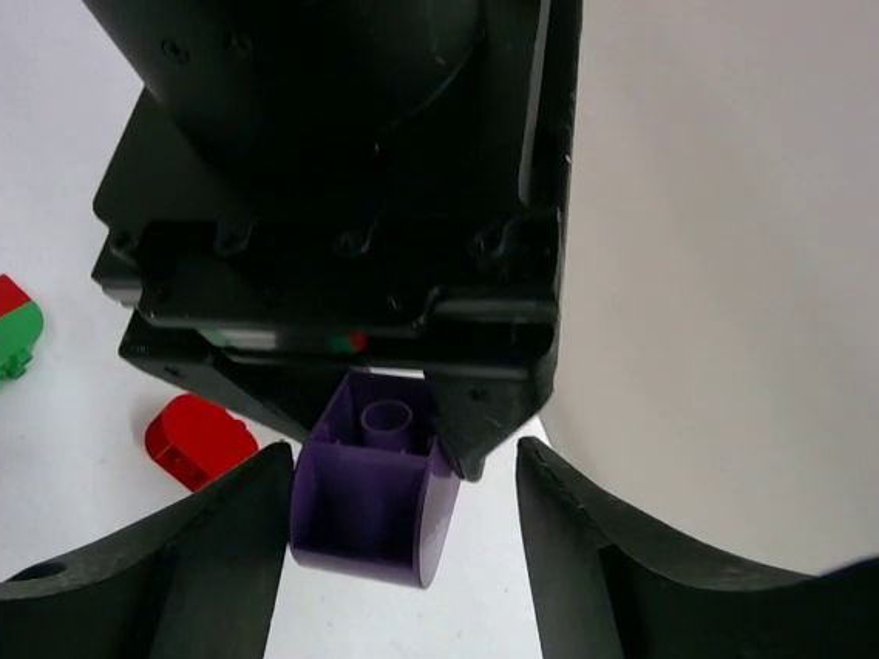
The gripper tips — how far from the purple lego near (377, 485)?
0.011 meters

